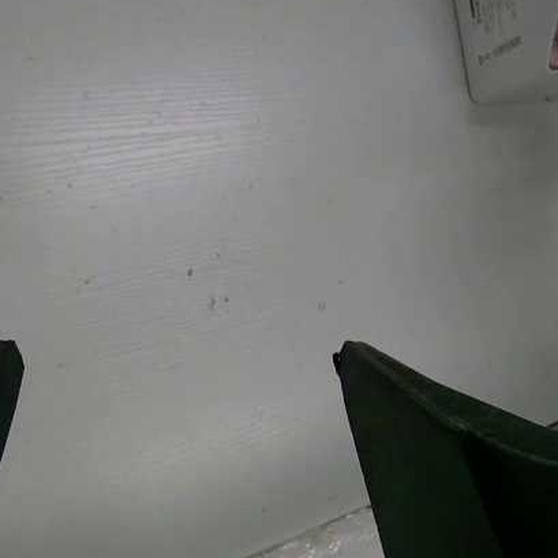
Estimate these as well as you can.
- State whether the white divided container @ 513,6 appears left or right of the gripper.
- Hmm, right.
- How far should I advance the hand so its fingertips are level with the white divided container @ 513,6?
- About 0.35 meters, forward only.
